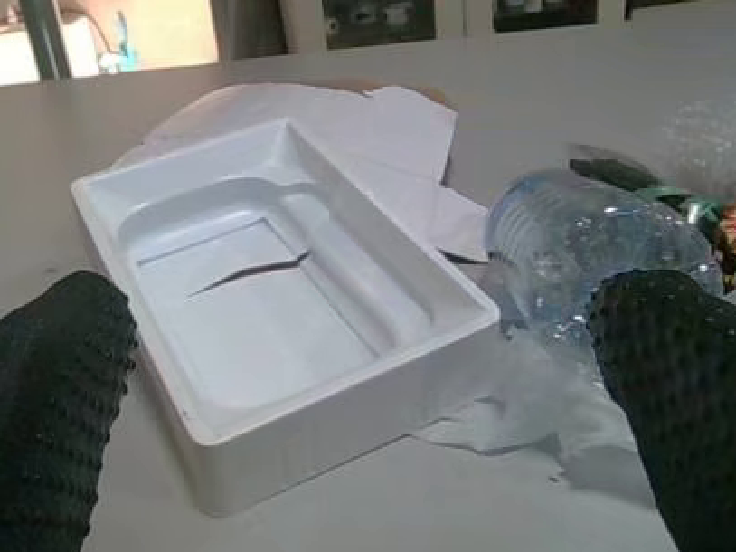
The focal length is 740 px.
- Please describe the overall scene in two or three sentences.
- A white rectangular tray with a dark crack in its base rests on a pale tabletop between two black, textured gripper fingers. White paper-like material lies behind it, and a clear bottle and other crumpled, transparent material are to its right. A brightly lit area is visible in the background at the upper left.
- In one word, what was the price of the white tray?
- Unknown.
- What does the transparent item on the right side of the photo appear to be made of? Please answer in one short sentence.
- It appears to be made of clear plastic.
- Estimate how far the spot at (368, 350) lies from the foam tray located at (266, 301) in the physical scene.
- 4.8 centimetres.
